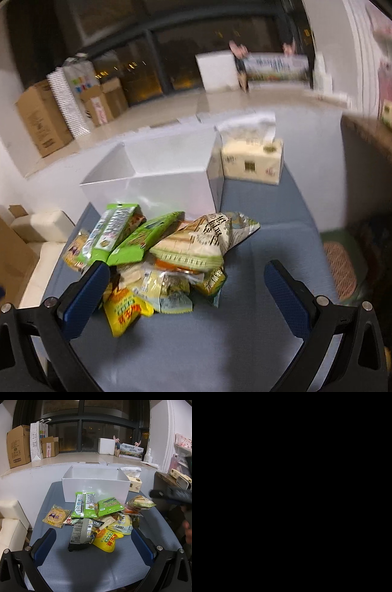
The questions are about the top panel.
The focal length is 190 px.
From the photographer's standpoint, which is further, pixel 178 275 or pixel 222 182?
pixel 222 182

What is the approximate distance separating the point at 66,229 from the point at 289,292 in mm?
1013

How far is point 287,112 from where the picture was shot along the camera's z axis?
44.3 cm

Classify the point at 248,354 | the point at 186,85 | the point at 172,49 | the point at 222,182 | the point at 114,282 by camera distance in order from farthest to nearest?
the point at 186,85 → the point at 172,49 → the point at 222,182 → the point at 114,282 → the point at 248,354

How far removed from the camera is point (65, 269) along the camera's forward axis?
0.325m

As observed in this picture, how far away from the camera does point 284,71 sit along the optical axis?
0.587 m

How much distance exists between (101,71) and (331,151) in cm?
120.6

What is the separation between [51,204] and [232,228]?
0.942 metres

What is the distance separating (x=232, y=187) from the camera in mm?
415

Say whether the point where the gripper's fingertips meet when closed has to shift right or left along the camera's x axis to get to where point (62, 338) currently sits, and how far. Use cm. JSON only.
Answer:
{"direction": "left", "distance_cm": 4.0}

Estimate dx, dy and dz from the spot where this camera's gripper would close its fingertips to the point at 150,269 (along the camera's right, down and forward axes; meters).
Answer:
(-0.052, 0.050, 0.096)

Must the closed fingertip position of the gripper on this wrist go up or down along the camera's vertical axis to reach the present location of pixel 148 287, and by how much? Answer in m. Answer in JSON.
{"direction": "down", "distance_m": 0.072}

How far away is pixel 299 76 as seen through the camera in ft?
1.932

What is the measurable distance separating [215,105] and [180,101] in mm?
225

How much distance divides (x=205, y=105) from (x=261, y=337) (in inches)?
23.97

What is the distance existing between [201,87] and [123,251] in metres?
0.944

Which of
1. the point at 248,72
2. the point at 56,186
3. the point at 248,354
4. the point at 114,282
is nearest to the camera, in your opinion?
the point at 248,354

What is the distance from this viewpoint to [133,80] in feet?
2.864

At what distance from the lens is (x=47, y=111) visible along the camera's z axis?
0.600 metres

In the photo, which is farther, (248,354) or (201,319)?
(201,319)

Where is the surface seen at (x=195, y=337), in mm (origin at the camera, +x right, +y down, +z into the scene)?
(2, 191, 198)

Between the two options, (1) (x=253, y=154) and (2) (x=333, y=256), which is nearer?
(1) (x=253, y=154)

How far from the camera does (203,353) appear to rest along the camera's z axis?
0.178 m

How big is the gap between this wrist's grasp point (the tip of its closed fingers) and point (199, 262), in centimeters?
4.7

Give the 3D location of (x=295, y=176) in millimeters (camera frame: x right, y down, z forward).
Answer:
(345, -71, 579)

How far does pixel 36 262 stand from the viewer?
0.660 metres

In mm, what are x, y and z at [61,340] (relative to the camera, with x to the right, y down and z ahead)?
(-47, 50, 36)
